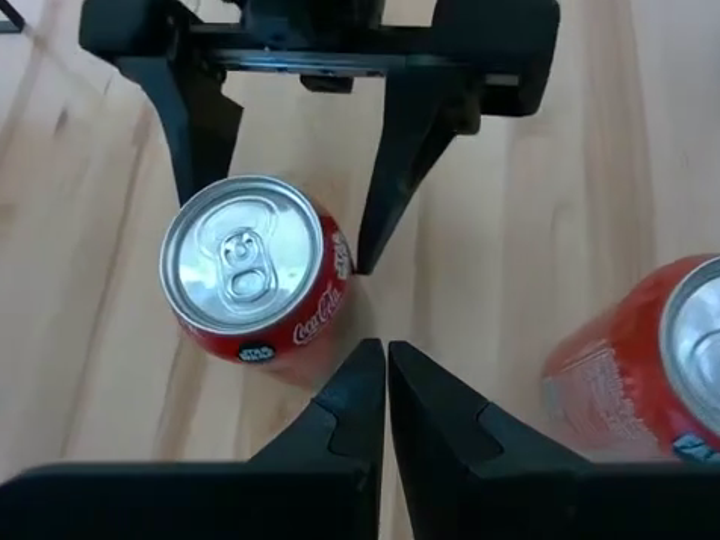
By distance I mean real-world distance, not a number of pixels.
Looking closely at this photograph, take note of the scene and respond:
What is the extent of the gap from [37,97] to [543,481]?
1.379 feet

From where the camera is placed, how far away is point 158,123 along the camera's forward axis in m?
0.323

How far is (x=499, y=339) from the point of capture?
0.829ft

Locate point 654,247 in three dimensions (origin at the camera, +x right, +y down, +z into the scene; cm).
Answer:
(15.2, -1.2, 25.8)

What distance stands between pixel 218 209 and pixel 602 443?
6.92 inches

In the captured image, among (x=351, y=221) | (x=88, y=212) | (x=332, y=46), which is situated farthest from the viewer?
(x=88, y=212)

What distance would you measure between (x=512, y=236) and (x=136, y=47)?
0.656 feet

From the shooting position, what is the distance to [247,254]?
148 millimetres

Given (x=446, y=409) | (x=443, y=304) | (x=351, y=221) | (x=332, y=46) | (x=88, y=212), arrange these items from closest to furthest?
1. (x=446, y=409)
2. (x=332, y=46)
3. (x=443, y=304)
4. (x=351, y=221)
5. (x=88, y=212)

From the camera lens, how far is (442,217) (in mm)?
278

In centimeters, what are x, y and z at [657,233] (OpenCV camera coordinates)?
(15.5, -1.9, 26.0)

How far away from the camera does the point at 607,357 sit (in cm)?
17.1

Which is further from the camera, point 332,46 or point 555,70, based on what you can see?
point 555,70

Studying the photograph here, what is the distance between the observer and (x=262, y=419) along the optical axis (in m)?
0.254

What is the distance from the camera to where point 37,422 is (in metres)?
0.267

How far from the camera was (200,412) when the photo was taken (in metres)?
0.258

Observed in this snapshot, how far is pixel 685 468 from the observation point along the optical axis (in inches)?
1.40

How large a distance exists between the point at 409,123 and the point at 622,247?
0.155 metres

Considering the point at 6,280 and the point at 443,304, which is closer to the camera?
the point at 443,304

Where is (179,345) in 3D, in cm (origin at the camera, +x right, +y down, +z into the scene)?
(-10.2, 4.3, 27.2)

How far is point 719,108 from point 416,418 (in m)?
0.299

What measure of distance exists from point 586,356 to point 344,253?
10.8 centimetres

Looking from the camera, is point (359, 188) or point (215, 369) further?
point (359, 188)
